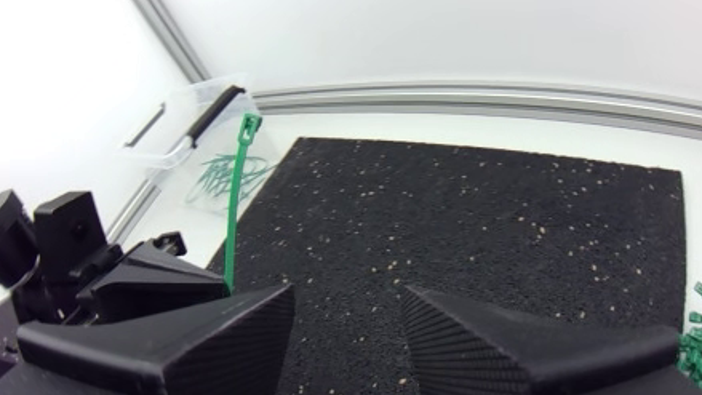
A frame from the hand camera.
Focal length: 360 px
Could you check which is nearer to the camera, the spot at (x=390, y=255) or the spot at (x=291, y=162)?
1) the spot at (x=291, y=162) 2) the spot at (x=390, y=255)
2)

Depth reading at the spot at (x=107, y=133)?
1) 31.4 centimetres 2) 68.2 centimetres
2)

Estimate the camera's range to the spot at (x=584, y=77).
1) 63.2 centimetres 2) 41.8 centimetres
2)

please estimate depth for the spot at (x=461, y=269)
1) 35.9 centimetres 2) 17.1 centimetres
1)

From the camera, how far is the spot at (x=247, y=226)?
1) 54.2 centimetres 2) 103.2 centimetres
1)

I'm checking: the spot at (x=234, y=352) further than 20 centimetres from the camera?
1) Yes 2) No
2)

